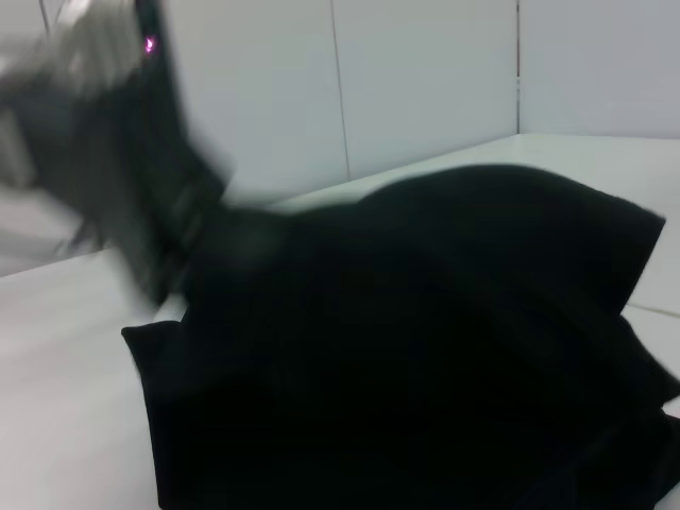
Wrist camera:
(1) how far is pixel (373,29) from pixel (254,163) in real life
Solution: About 27.8 cm
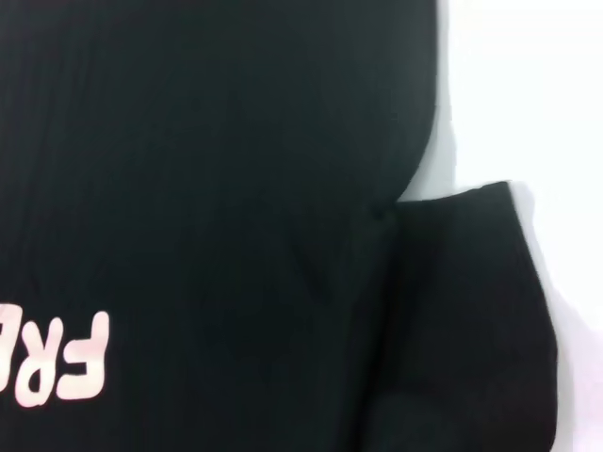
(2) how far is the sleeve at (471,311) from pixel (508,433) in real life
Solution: About 4.7 cm
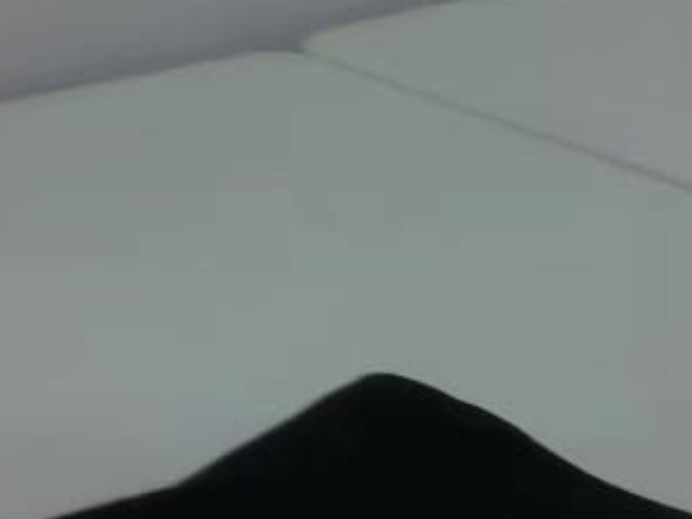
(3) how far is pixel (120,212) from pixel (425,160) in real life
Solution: About 12.6 cm
